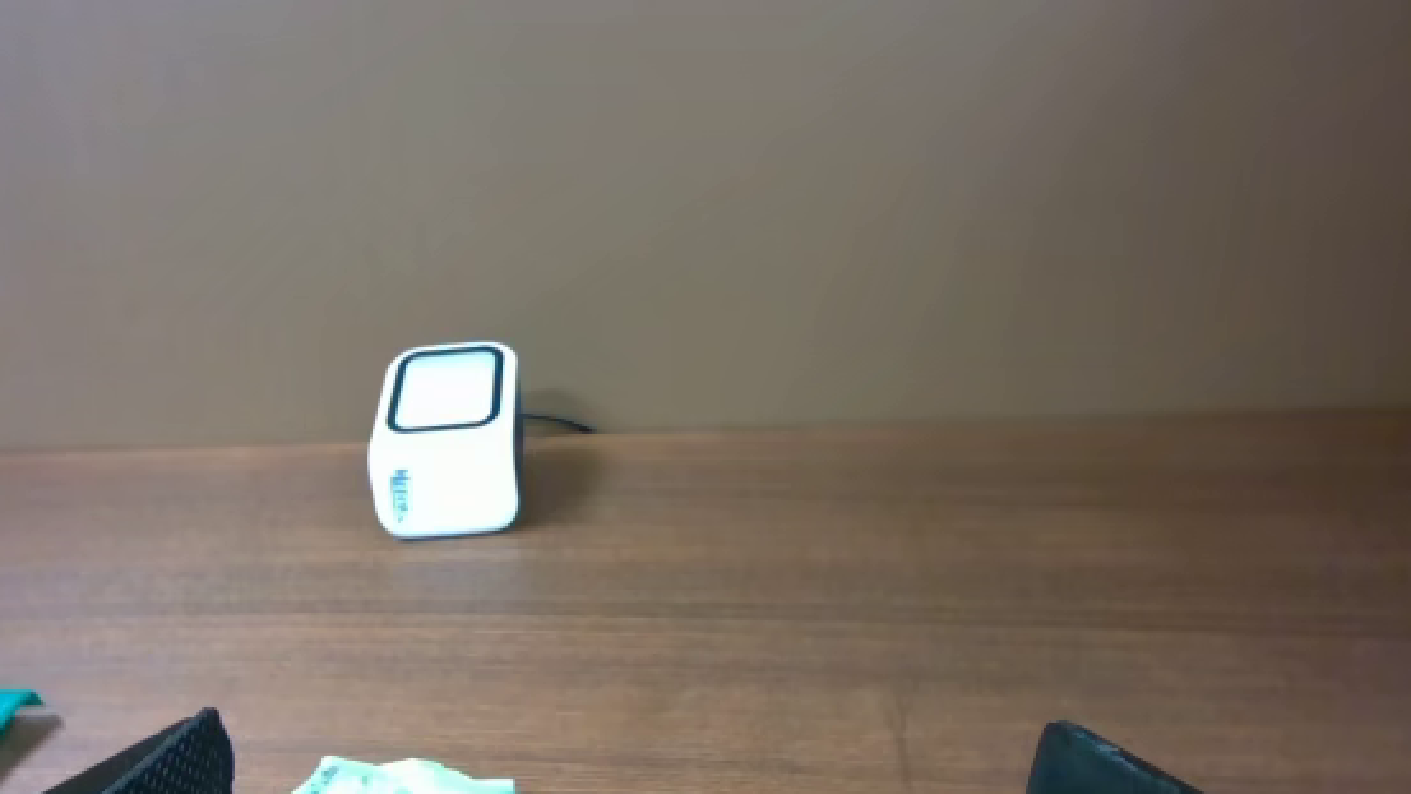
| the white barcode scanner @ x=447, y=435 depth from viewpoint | 51 cm |
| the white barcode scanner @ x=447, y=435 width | 9 cm |
